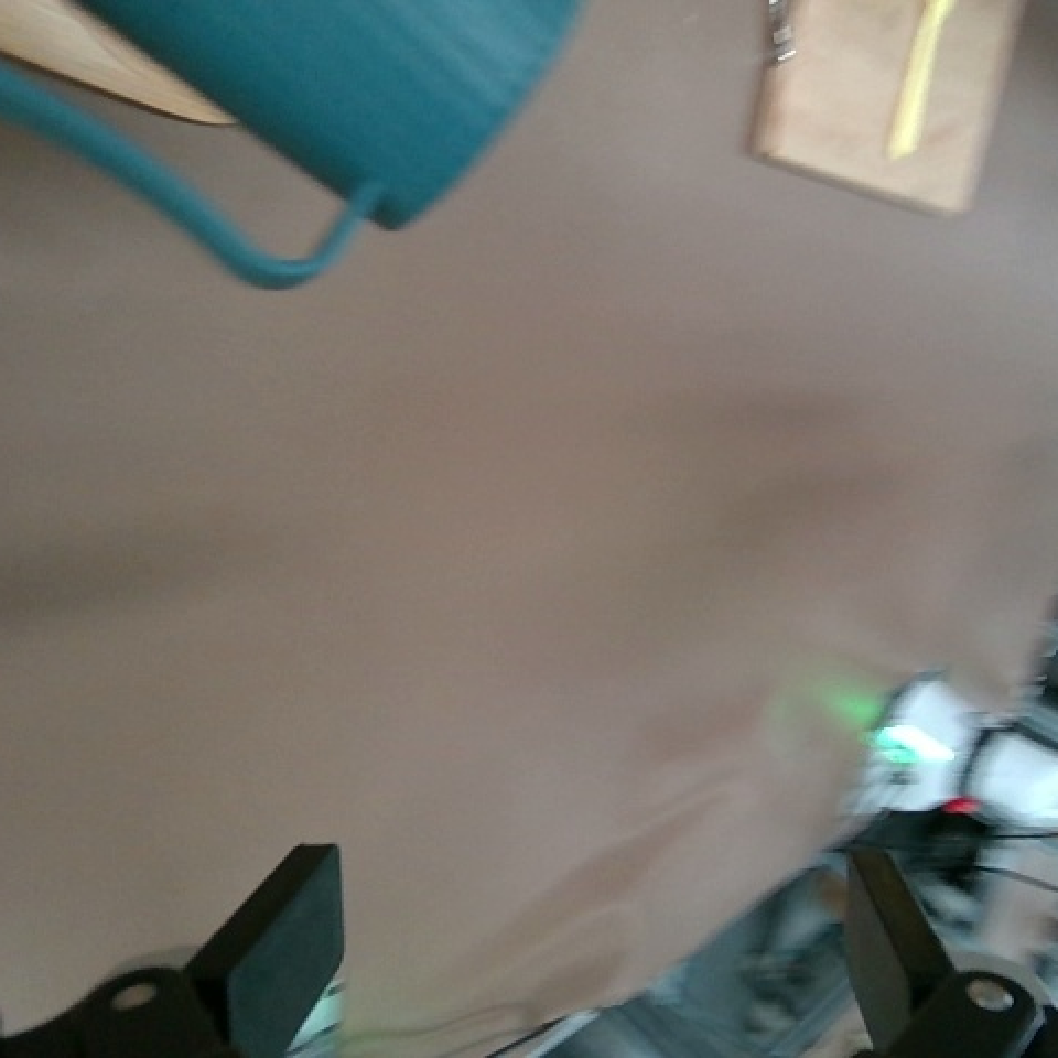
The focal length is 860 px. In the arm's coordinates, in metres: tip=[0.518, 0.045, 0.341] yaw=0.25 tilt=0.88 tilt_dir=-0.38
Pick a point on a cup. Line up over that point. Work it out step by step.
Cup: at (380, 91)
Spot straight below the gripper: (82, 397)
Error right in the picture: about 0.033 m
Error up in the picture: about 0.127 m
Picture right, in the arm's axes = (cos(yaw), sin(yaw)) = (cos(0.25), sin(0.25)) = (0.969, 0.247)
Picture up, in the arm's axes = (-sin(yaw), cos(yaw)) = (-0.247, 0.969)
Move = error right * picture right + error up * picture up = 0.033 * (0.969, 0.247) + 0.127 * (-0.247, 0.969) = (0.001, 0.131) m
Goal = tip + move = (0.518, 0.045) + (0.001, 0.131) = (0.519, 0.176) m
Distance to move = sqrt(0.001^2 + 0.131^2) = 0.131 m
Already lined up (within 0.02 m)? 0.131 >= 0.02, so no
